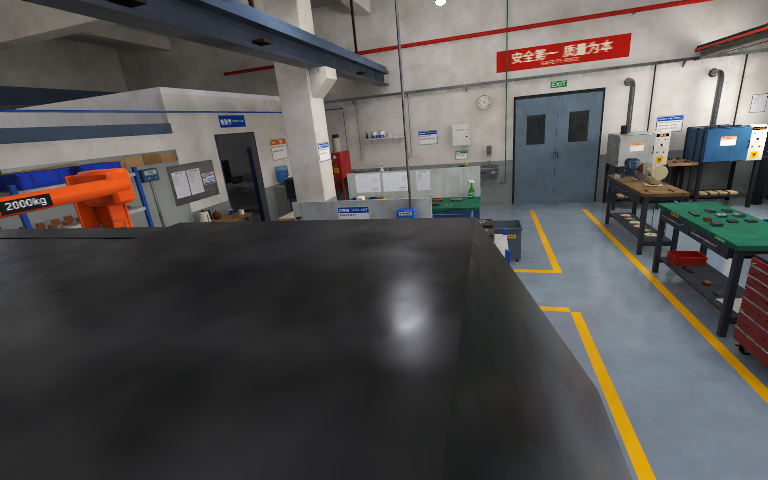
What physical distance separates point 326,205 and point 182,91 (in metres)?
3.736

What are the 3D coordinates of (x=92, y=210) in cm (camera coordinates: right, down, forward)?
(-99.1, -10.0, 122.8)

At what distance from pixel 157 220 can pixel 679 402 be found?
5.866 metres

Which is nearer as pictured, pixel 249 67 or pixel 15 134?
pixel 15 134

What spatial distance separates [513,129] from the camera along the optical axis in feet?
25.461

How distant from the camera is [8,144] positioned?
340.7 cm

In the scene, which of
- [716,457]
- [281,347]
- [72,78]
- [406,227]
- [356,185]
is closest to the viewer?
[281,347]

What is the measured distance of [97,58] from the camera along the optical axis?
30.431 ft

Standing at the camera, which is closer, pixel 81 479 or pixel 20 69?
pixel 81 479

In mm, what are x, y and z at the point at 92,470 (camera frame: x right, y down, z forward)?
(-61, 48, 75)

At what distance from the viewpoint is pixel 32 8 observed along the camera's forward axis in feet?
19.011

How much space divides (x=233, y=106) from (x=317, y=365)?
7257 mm

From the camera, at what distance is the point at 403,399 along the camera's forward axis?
0.086 metres

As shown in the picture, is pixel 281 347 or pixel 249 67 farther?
pixel 249 67

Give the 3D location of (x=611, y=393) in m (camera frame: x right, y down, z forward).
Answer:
(1.660, 1.120, 2.635)

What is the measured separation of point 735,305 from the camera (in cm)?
321.9

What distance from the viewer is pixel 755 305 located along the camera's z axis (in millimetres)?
2611

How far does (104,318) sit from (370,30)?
355.53 inches

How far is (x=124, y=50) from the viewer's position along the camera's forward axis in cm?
968.2

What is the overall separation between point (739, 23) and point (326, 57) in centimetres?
718.6

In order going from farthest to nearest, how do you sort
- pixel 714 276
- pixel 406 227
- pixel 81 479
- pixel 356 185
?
pixel 356 185 > pixel 714 276 > pixel 406 227 > pixel 81 479

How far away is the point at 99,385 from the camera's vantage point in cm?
10.2

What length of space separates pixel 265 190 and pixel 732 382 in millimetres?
7108
